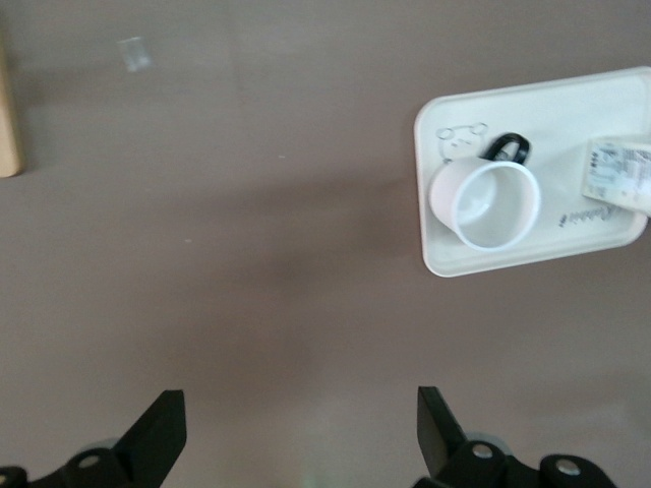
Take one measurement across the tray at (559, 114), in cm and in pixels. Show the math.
True size ~ 22.3 cm
Opposite edges: (525, 85), (551, 258)
Apparent size = sqrt((551 - 525)**2 + (258 - 85)**2) = 175 px
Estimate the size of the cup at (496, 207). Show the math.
True size ~ 10.7 cm
Opposite edges: (470, 156), (515, 243)
Apparent size = sqrt((515 - 470)**2 + (243 - 156)**2) = 98 px
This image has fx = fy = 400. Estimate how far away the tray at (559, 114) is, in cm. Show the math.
Depth = focal length * true size / apparent size = 400 * 22.3 / 175 = 51.0 cm
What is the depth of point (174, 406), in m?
0.14
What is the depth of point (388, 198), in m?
0.47
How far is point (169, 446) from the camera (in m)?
0.13
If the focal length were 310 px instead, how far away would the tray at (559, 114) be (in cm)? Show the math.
Depth = focal length * true size / apparent size = 310 * 22.3 / 175 = 39.5 cm
